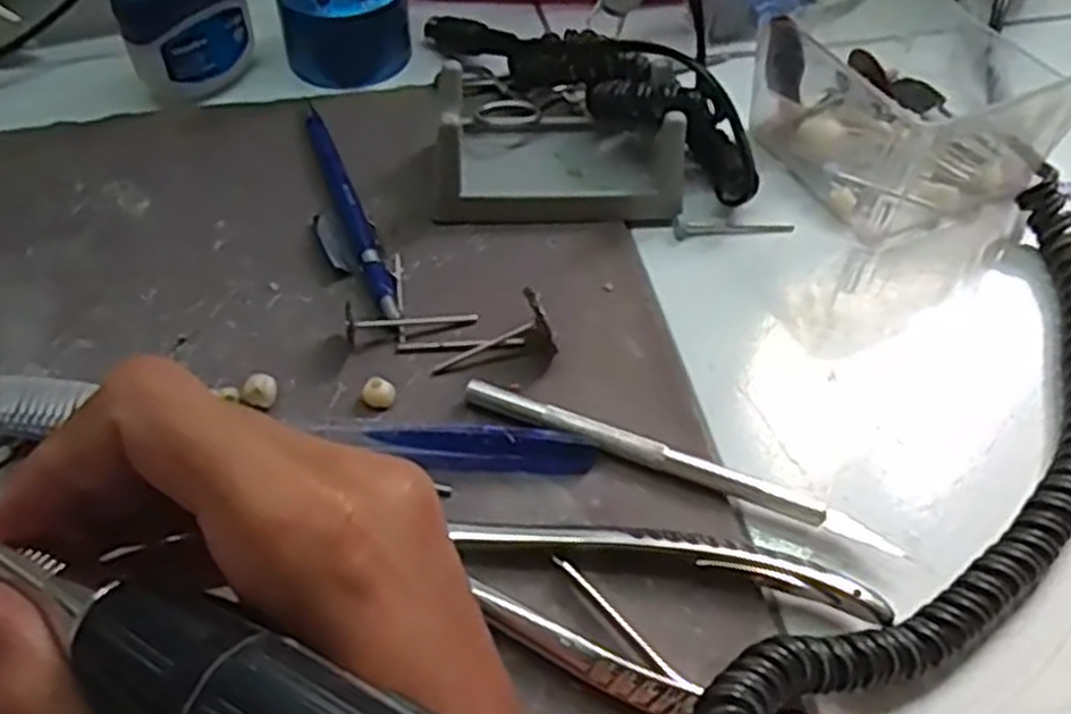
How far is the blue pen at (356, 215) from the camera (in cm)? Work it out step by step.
Edge pixels: (305, 115), (398, 318)
Actual size parallel to the image plane ≈ 8.8 cm
Size in the image = sqrt((398 - 305)^2 + (318 - 115)^2) = 223 px
Focal length ≈ 890 px
Distance from the camera = focal length * actual size / size in the image = 890 * 8.8 / 223 = 35.1 cm
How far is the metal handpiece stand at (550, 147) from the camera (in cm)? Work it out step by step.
Edge pixels: (436, 141), (684, 144)
Actual size parallel to the image plane ≈ 9.7 cm
Size in the image = sqrt((684 - 436)^2 + (144 - 141)^2) = 248 px
Distance from the camera = focal length * actual size / size in the image = 890 * 9.7 / 248 = 34.8 cm
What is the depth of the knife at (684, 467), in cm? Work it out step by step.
Edge pixels: (466, 390), (900, 548)
Actual size parallel to the image plane ≈ 14.3 cm
Size in the image = sqrt((900 - 466)^2 + (548 - 390)^2) = 462 px
Distance from the camera = focal length * actual size / size in the image = 890 * 14.3 / 462 = 27.5 cm
